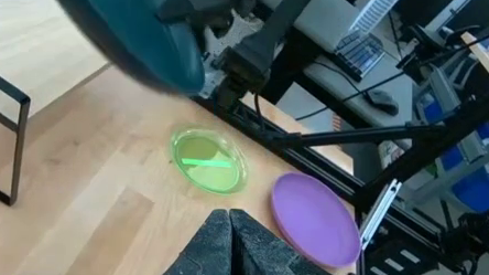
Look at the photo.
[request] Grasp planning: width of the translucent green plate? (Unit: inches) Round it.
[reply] ~6 inches.
